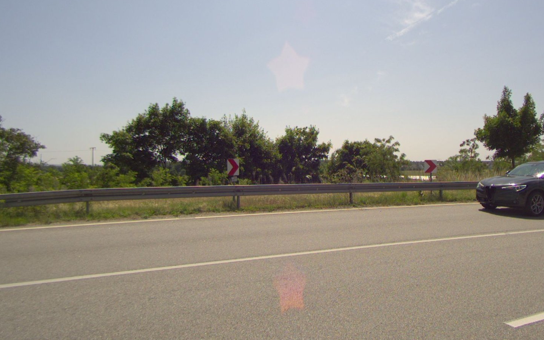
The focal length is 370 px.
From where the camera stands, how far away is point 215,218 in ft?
30.6

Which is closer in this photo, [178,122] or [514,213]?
[514,213]

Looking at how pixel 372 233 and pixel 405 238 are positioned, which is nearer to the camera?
pixel 405 238

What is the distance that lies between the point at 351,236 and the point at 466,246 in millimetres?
2140

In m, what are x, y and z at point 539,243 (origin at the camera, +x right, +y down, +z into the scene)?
(5.19, 1.37, 6.83)

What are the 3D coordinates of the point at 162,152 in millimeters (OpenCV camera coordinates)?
(-8100, -1283, 28528)

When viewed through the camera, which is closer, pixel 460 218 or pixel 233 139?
pixel 460 218

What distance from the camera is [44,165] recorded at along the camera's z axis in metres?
21.9

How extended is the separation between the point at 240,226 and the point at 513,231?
20.0 ft

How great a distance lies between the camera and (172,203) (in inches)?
431

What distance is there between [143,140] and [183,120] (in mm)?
3711

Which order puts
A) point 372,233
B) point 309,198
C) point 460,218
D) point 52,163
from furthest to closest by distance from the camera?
point 52,163 > point 309,198 > point 460,218 > point 372,233

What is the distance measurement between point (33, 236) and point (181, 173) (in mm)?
18349

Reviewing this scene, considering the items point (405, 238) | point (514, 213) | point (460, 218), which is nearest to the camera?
point (405, 238)

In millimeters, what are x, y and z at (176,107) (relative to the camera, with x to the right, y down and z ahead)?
(-7046, -4511, 28511)

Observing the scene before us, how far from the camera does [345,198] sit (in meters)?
12.7

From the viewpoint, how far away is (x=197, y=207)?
10714mm

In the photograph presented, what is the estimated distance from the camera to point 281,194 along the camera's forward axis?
14266 millimetres

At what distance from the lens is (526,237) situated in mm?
7233

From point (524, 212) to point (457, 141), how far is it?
32.9 meters

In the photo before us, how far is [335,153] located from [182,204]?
29308mm

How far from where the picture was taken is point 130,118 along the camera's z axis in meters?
28.3

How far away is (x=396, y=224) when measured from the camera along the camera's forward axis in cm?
860
